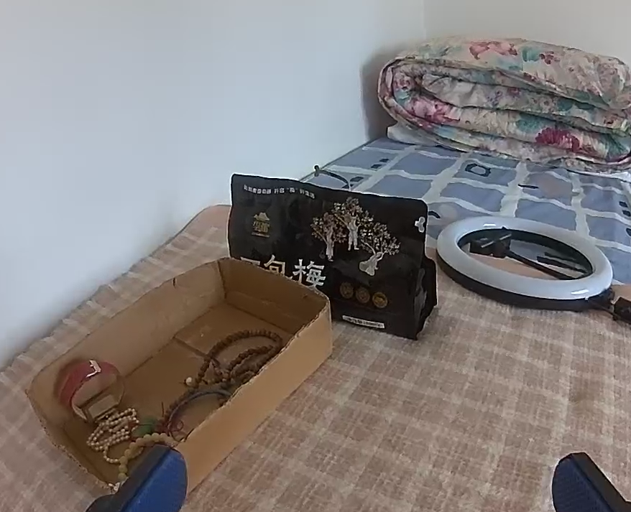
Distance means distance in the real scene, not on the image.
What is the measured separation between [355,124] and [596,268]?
806 millimetres

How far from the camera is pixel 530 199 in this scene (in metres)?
0.823

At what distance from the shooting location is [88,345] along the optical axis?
38.3 cm

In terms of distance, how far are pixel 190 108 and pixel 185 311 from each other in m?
0.368

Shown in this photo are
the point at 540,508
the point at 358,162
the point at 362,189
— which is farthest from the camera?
the point at 358,162

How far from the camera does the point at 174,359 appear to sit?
1.429 feet

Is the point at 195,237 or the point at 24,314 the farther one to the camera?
the point at 195,237

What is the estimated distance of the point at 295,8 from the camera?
2.739 ft

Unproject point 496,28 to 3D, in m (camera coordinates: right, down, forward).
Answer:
(0.606, -0.839, 1.335)

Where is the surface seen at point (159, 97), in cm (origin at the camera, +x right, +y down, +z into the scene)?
(-24.0, -24.6, 61.6)

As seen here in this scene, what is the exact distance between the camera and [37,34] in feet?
1.345

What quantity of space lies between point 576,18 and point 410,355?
1433 millimetres

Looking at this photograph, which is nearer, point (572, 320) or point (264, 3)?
point (572, 320)

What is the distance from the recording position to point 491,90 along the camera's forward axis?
3.390ft

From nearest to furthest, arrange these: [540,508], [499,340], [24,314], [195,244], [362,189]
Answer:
[540,508]
[499,340]
[24,314]
[195,244]
[362,189]

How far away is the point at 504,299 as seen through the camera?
1.610ft

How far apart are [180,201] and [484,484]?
606 mm

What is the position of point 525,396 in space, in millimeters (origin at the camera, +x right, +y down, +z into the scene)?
(192, 126, 356)

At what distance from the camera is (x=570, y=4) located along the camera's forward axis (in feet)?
3.804

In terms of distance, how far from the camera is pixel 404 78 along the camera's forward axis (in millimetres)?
1111

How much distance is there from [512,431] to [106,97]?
62.2 cm

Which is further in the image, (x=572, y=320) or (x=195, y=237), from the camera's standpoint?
(x=195, y=237)

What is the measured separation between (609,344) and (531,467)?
8.20 inches
